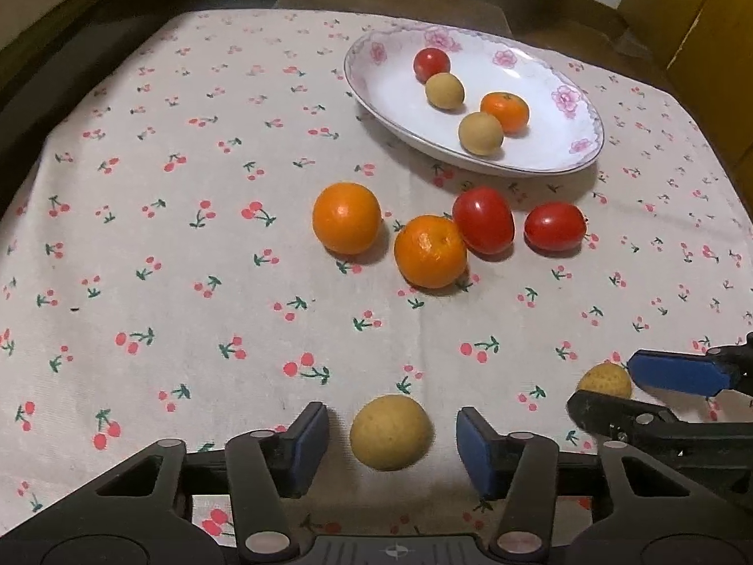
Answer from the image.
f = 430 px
How wide is the tan round fruit at (x=392, y=430) from the gripper's point of view? Use centimetres. Leave out the unit.
3.2
the depth at the white flowered plate at (x=392, y=86)? Use centimetres. Leave out the unit.
27.5
Out of the tan round fruit at (x=392, y=430) and the cherry-print tablecloth at (x=169, y=252), which is closer in?
tan round fruit
